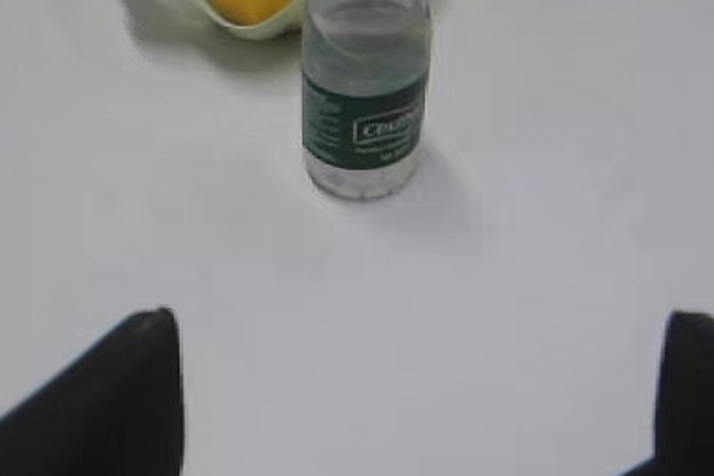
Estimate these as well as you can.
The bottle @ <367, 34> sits 28.5 centimetres from the gripper's fingertips.
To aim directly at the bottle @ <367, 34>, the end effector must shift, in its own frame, down.
